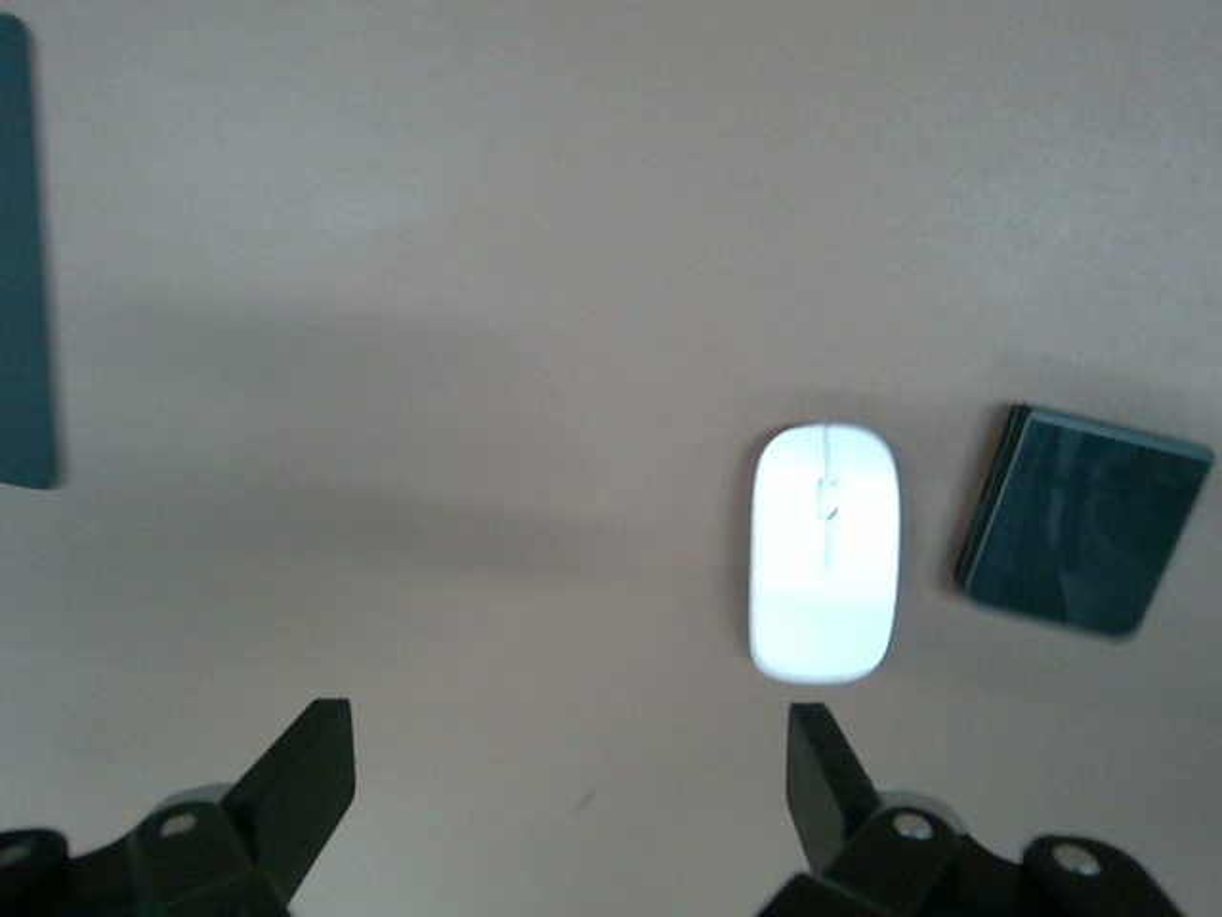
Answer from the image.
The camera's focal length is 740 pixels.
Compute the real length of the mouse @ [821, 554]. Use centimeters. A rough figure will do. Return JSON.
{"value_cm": 11}

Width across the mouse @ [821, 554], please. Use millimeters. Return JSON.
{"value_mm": 58}

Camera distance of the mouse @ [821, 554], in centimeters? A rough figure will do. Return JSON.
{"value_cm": 29}

